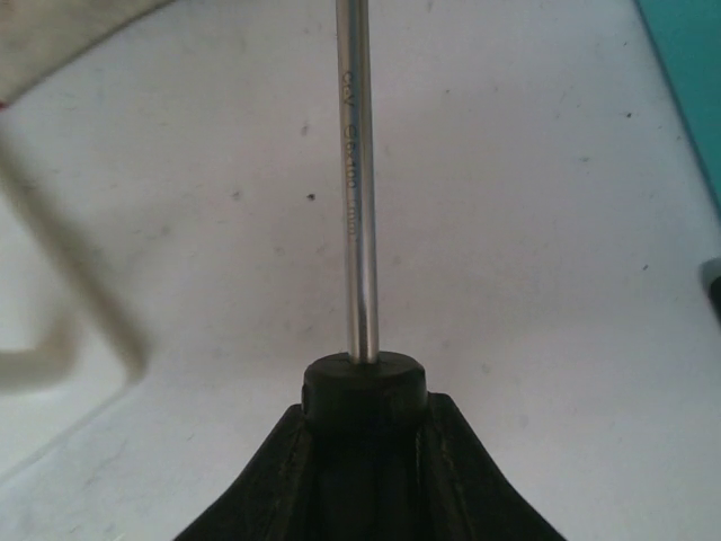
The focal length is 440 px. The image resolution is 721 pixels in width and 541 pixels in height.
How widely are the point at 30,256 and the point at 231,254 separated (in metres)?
0.07

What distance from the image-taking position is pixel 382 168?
0.617ft

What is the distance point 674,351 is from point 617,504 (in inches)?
2.66

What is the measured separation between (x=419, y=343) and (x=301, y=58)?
0.443 feet

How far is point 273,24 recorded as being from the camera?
7.74 inches

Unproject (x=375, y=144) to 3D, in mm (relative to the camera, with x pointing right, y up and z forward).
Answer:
(8, 54, 190)

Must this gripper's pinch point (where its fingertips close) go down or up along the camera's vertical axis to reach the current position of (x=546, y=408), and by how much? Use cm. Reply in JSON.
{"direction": "down", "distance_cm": 2.3}

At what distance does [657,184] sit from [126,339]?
0.776 feet

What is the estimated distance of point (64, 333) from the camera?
0.501 ft

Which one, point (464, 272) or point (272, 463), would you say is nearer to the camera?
point (272, 463)

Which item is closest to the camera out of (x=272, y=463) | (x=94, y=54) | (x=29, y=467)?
(x=272, y=463)

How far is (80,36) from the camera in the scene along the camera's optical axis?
0.17 meters

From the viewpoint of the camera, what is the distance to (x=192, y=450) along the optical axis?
16.2 cm

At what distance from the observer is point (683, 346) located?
185 millimetres

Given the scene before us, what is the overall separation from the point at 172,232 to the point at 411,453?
5.41 inches

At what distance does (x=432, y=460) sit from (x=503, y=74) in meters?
0.19

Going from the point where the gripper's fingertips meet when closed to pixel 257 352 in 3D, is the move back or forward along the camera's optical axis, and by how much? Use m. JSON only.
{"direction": "forward", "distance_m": 0.075}

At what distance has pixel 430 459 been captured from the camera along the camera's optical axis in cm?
7.0

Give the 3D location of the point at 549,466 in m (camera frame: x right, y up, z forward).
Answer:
(0.076, -0.078, 0.172)

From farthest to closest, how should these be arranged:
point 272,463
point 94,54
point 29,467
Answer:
point 94,54 → point 29,467 → point 272,463

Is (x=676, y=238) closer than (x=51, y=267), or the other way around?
(x=51, y=267)

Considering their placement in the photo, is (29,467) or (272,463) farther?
(29,467)

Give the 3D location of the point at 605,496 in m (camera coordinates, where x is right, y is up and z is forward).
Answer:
(0.098, -0.090, 0.172)

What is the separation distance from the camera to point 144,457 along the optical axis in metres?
0.16

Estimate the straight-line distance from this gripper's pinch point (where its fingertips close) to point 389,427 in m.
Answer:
0.02

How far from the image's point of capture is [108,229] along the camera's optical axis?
0.17 m

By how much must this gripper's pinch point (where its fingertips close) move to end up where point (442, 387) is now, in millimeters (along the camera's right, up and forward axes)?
(33, -14, 78)
